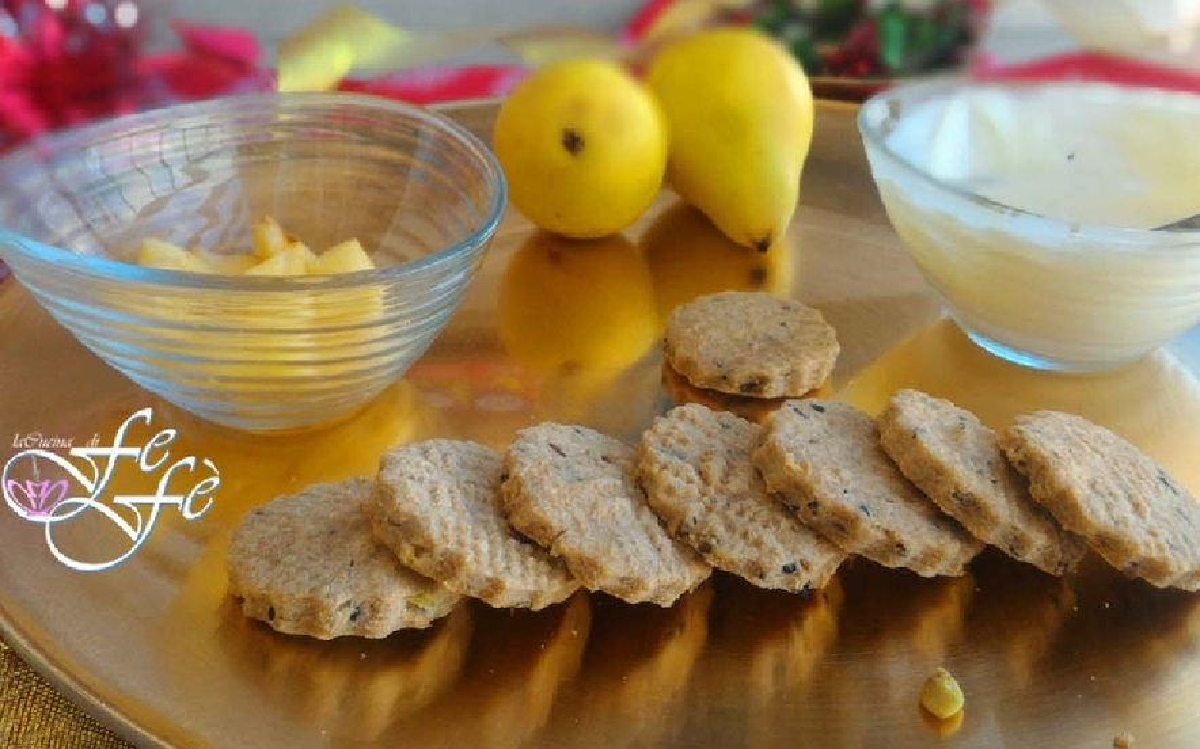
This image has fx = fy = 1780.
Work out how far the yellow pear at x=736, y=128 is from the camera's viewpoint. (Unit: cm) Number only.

51.7

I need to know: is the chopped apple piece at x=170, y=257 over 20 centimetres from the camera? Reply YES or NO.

YES

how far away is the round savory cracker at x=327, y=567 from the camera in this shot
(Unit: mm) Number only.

382

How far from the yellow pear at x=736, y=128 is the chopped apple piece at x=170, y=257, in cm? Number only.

16.8

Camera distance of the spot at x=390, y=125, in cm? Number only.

50.0

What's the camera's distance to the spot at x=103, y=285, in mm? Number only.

404

